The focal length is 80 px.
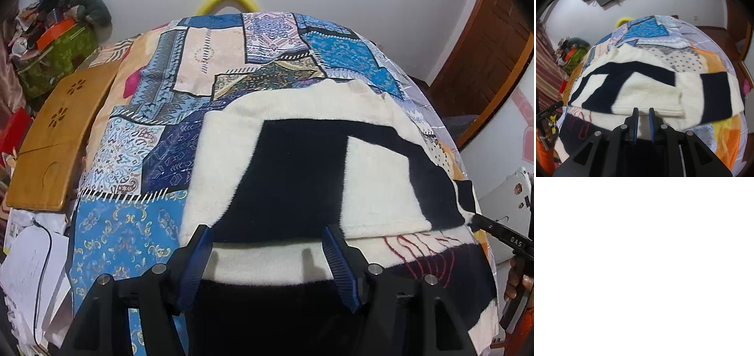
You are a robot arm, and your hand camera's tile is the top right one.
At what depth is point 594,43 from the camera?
1.319 m

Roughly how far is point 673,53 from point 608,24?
1.459 metres

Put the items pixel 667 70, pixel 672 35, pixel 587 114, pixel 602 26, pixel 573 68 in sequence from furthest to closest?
pixel 573 68, pixel 602 26, pixel 672 35, pixel 667 70, pixel 587 114

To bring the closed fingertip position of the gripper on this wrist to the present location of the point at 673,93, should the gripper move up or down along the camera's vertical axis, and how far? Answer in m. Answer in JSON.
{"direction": "up", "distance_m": 0.030}

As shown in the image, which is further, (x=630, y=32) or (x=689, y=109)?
(x=630, y=32)

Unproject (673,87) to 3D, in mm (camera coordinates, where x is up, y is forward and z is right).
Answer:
(7, 176, 69)

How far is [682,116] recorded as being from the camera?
0.492ft

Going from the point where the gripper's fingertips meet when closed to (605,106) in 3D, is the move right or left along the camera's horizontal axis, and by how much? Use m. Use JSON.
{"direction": "left", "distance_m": 0.070}

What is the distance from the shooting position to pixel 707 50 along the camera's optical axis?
0.249 metres

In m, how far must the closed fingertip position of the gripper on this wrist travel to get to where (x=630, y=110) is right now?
0.022

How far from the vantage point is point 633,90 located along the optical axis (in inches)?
6.21

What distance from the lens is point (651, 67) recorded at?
21.6 cm

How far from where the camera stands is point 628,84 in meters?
0.163

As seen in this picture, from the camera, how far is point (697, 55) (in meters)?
0.226

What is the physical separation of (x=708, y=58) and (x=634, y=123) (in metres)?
0.310

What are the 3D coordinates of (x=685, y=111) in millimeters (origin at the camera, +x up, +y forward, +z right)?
(-44, 159, 92)

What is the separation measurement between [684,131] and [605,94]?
0.176 m

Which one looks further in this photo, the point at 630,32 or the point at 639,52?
the point at 630,32

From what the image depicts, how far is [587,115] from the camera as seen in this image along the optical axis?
148 millimetres

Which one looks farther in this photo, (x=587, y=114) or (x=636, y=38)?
(x=636, y=38)

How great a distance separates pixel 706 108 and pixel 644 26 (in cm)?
57.0

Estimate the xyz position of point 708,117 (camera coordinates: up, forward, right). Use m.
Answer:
(-0.061, 0.140, 0.151)

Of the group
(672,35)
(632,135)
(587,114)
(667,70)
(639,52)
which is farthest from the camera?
(672,35)

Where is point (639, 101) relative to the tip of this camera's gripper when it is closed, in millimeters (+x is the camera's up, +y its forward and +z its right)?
(18, 20, -5)

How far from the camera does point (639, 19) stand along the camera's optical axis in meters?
0.484

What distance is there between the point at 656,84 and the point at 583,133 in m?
0.171

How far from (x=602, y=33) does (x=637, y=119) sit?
67.08 inches
